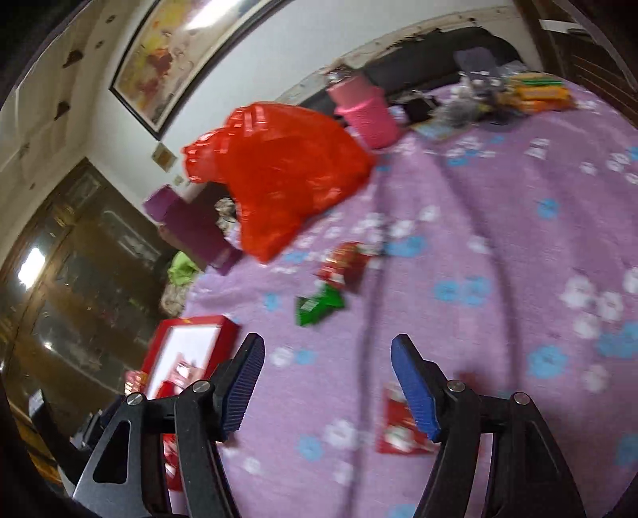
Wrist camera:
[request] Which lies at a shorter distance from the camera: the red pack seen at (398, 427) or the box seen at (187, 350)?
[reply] The red pack is closest.
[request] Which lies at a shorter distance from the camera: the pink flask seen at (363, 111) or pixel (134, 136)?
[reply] The pink flask seen at (363, 111) is closest.
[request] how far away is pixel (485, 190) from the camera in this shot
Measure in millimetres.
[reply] Close to 205 mm.
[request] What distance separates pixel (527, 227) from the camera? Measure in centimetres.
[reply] 15.5 cm, roughly.
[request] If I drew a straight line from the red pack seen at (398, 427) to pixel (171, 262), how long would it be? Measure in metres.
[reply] Roughly 3.634 m.
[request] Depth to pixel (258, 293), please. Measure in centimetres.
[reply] About 33.8 cm from the camera.
